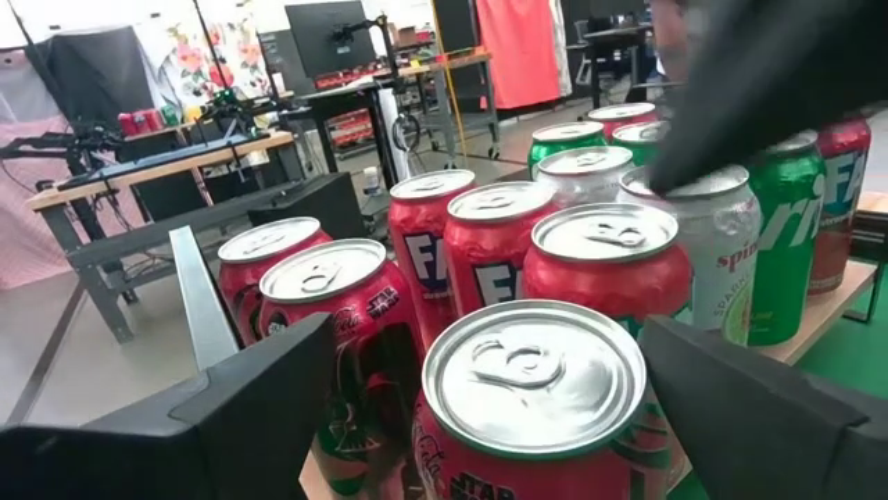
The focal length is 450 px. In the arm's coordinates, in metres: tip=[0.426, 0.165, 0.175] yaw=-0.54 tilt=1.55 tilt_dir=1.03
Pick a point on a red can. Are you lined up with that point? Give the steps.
Red can: at (534, 403)
Going straight down, the gripper lands at: (491, 350)
Gap right in the image ≈ 0.008 m
Gap up in the image ≈ -0.015 m
Image right, in the arm's axes = (cos(yaw), sin(yaw)) = (cos(-0.54), sin(-0.54)) = (0.858, -0.514)
Image up, in the arm's axes = (-sin(yaw), cos(yaw)) = (0.514, 0.858)
Move = gap right × image right + gap up × image up = 0.008 × (0.858, -0.514) + (-0.015) × (0.514, 0.858) = (-0.001, -0.017) m
New position = tip + move = (0.426, 0.165) + (-0.001, -0.017) = (0.425, 0.148) m
Length of the move = √((-0.001)² + (-0.017)²) = 0.017 m
Lined up (within 0.02 m)? 0.017 < 0.02, so yes
